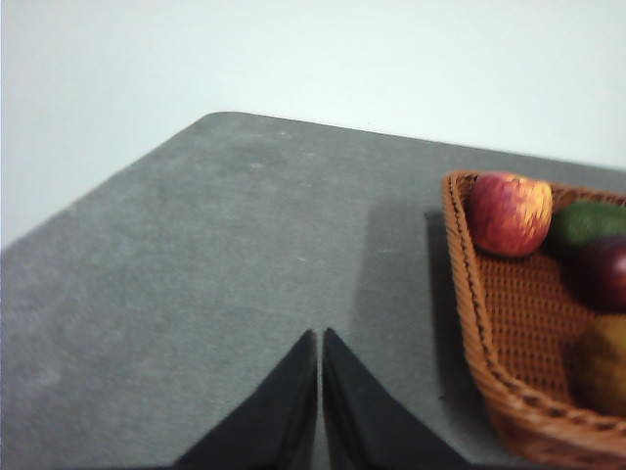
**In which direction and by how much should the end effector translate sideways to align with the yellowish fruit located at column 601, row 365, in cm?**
15.4 centimeters to the right.

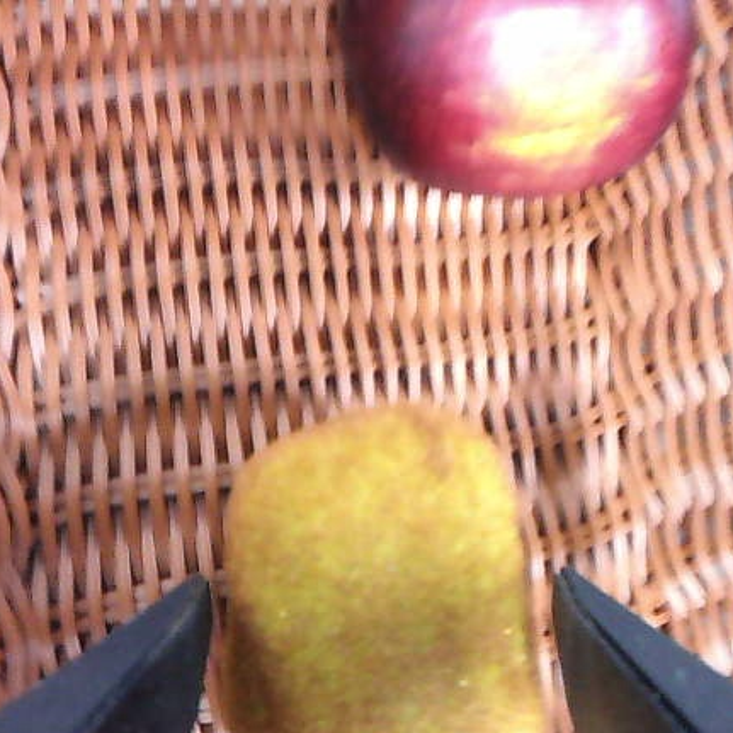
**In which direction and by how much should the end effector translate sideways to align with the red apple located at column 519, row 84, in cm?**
2.2 centimeters to the right.

